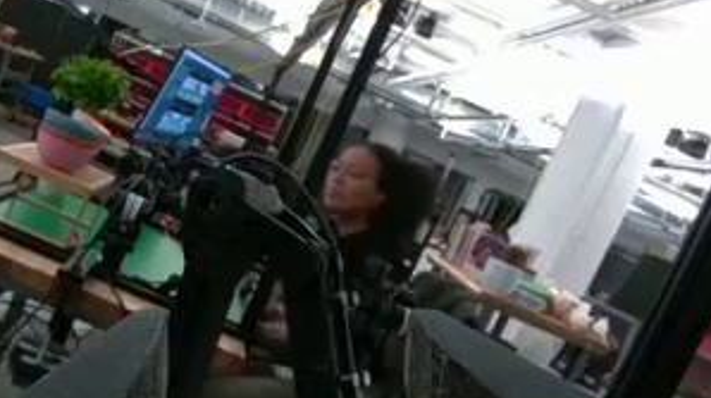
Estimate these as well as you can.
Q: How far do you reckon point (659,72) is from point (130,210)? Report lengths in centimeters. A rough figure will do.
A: 419
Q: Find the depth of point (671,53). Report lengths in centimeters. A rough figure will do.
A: 519
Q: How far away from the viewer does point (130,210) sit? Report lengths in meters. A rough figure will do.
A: 1.86
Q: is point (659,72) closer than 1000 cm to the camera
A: Yes.
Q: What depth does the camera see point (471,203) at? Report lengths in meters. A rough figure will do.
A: 5.82
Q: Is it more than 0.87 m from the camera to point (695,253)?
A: No.
